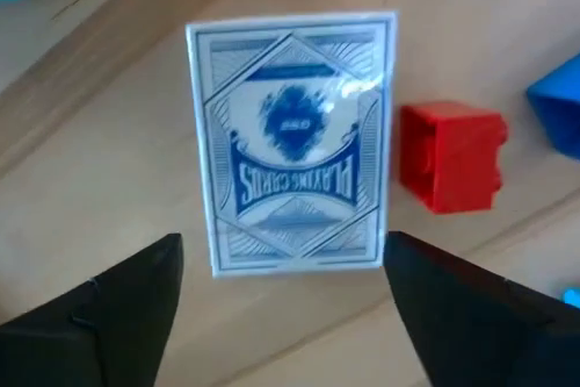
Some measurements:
If the blue brick at pixel 578,106 were moved slightly leftward in the frame, would it get farther from the small red brick at pixel 451,158 in the image? No.
To carry the blue brick at pixel 578,106 over to the small red brick at pixel 451,158, should the arm head toward the left side of the frame? Yes.
